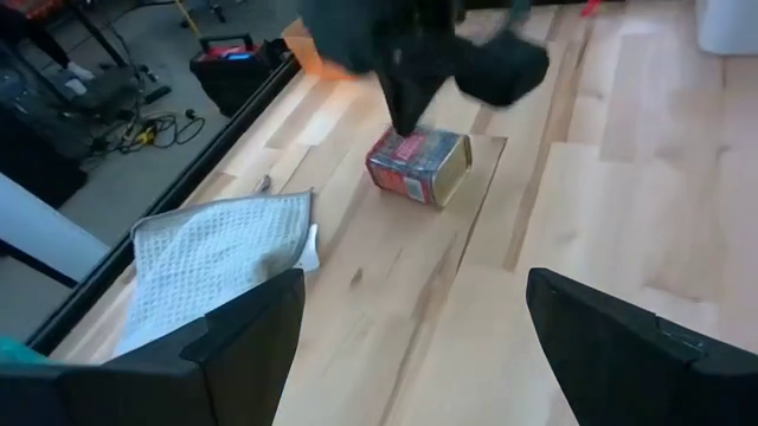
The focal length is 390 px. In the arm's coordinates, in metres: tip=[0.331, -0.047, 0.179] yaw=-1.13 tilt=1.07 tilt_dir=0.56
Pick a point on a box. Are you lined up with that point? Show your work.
Box: pixel (419, 163)
Where the gripper would land if lowered straight down: below the picture
Offset right in the picture ~ -0.008 m
Offset up in the picture ~ 0.210 m
Picture right, in the arm's axes = (cos(yaw), sin(yaw)) = (cos(-1.13), sin(-1.13)) = (0.427, -0.904)
Picture up, in the arm's axes = (-sin(yaw), cos(yaw)) = (0.904, 0.427)
Move = offset right * picture right + offset up * picture up = -0.008 * (0.427, -0.904) + 0.210 * (0.904, 0.427) = (0.186, 0.097) m
Target = tip + move = (0.331, -0.047) + (0.186, 0.097) = (0.517, 0.050) m
Distance to move = sqrt(0.186**2 + 0.097**2) = 0.210 m
Lined up (within 0.02 m)? 0.210 >= 0.02, so no
